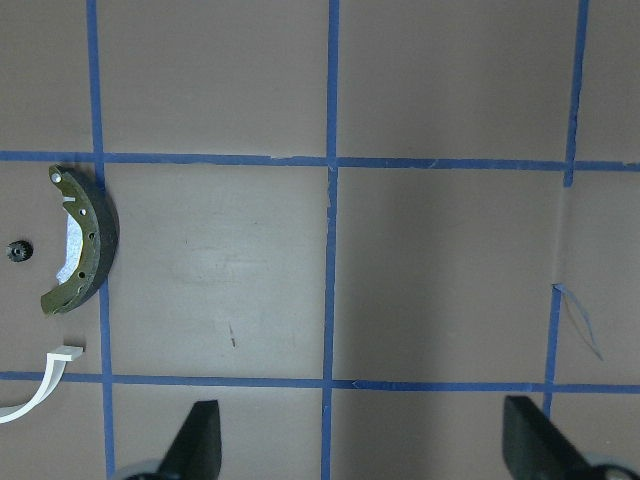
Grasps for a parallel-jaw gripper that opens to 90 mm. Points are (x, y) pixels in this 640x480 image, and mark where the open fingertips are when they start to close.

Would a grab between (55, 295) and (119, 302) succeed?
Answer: No

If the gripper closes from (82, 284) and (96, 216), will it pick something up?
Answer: No

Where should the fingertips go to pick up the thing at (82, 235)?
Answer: [[59, 240], [124, 249]]

